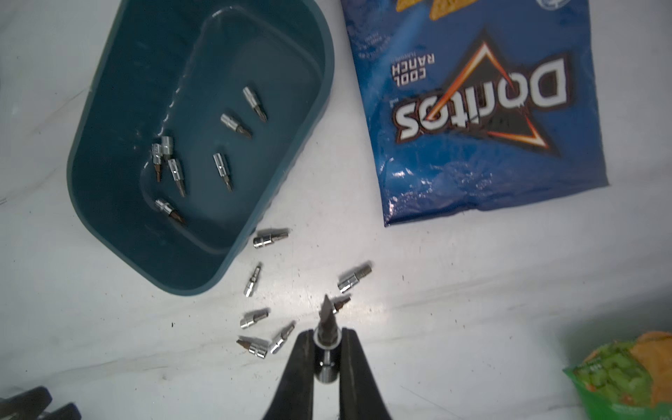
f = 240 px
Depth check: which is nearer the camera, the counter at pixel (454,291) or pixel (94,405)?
counter at pixel (454,291)
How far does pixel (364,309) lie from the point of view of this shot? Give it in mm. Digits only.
248
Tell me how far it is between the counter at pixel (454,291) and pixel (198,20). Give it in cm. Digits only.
34.3
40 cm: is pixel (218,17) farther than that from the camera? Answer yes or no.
no
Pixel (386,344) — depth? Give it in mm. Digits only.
250
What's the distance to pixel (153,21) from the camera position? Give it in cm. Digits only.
19.3
